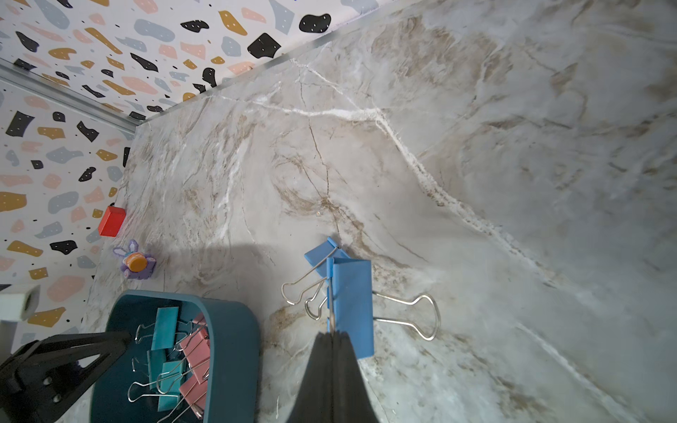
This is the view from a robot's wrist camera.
What is the distance between the camera and the spot at pixel [585, 188] (millimetres)?

149

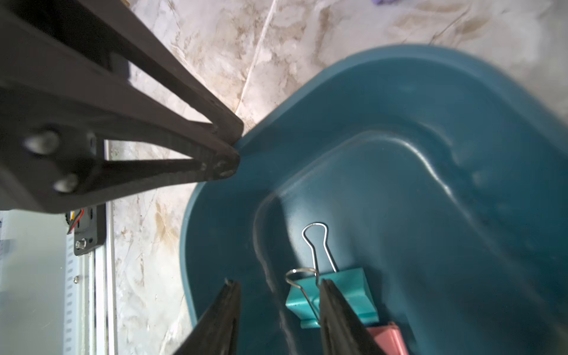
What is the distance between the camera and the spot at pixel [432, 272] (millimetres)?

113

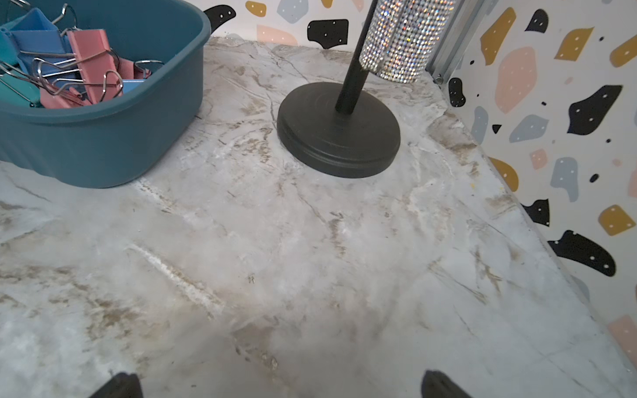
What is the distance between the camera and the spot at pixel [130, 158] (millimetres)?

174

